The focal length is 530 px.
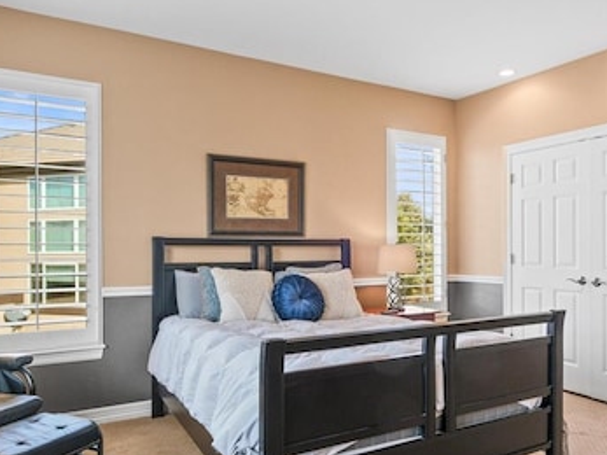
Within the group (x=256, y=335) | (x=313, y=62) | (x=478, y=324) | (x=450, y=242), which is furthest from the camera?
(x=450, y=242)

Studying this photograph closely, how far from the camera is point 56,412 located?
150 inches

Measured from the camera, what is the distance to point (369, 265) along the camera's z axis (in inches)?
204

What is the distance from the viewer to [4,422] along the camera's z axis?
2719 millimetres

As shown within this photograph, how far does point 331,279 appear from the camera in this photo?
4292 millimetres

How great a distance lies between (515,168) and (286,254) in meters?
2.35

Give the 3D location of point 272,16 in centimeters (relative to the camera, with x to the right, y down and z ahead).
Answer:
(-21, -146, 375)

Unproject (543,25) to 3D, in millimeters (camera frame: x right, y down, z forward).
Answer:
(1735, -1456, 3771)

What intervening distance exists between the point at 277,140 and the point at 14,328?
95.6 inches

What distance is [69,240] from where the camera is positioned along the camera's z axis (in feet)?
12.6

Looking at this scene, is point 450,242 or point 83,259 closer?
point 83,259

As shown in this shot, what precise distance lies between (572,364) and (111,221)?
12.9 feet

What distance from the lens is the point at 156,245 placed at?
4.13 m

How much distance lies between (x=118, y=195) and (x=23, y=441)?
6.41 feet

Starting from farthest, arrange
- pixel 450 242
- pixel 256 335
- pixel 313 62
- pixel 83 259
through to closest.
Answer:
1. pixel 450 242
2. pixel 313 62
3. pixel 83 259
4. pixel 256 335

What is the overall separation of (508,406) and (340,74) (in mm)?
3353

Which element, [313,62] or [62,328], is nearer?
[62,328]

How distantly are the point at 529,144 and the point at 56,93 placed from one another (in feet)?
12.9

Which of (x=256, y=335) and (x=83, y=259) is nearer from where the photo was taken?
(x=256, y=335)

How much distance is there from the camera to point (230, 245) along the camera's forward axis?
4.43 meters

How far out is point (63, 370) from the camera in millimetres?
3825

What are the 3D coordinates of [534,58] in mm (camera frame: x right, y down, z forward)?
(1965, -1429, 4430)

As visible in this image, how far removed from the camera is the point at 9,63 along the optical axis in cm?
373
